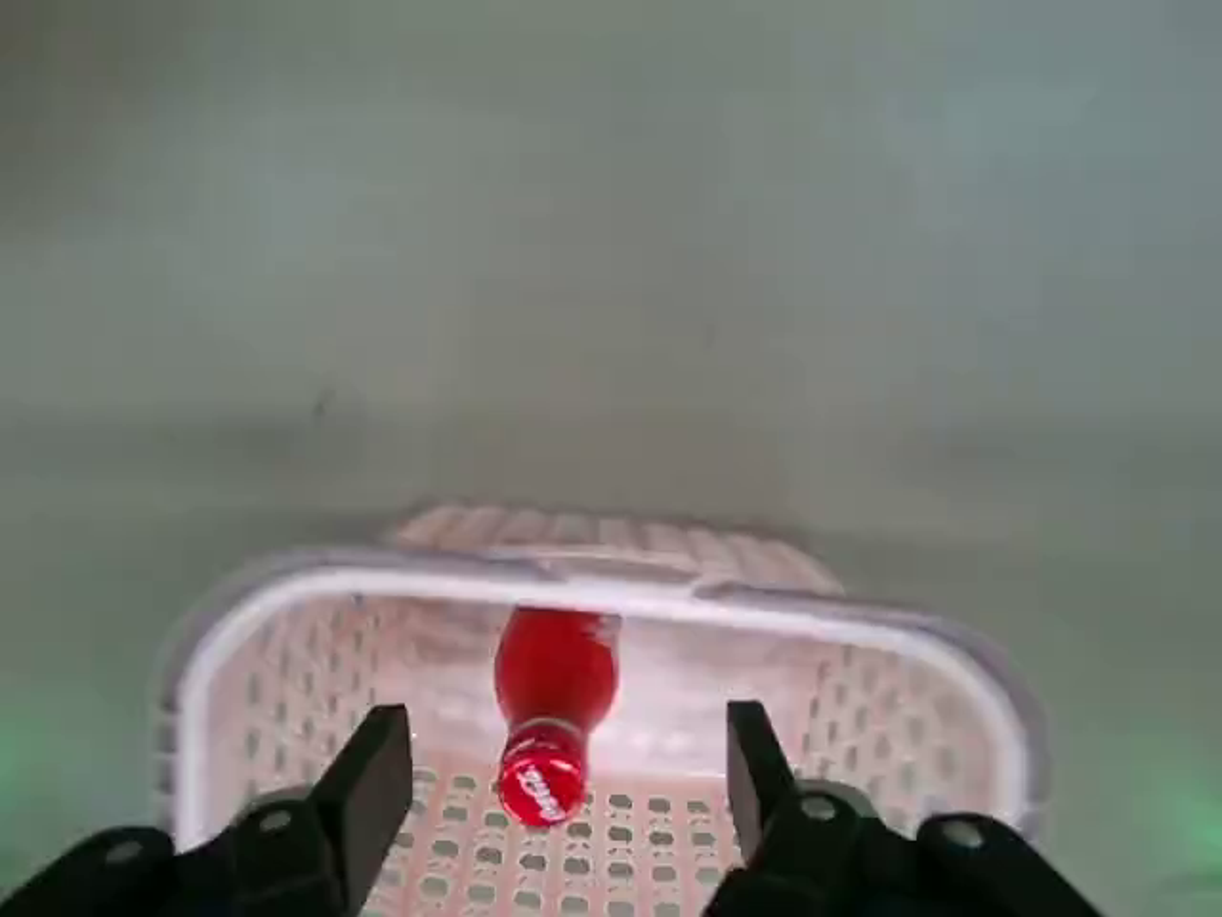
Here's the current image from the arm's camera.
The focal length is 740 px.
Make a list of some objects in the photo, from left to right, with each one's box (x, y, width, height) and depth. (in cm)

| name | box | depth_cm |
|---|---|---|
| pink plastic basket | [158, 506, 886, 411] | 28.8 |
| red bottle | [495, 608, 126, 219] | 29.8 |

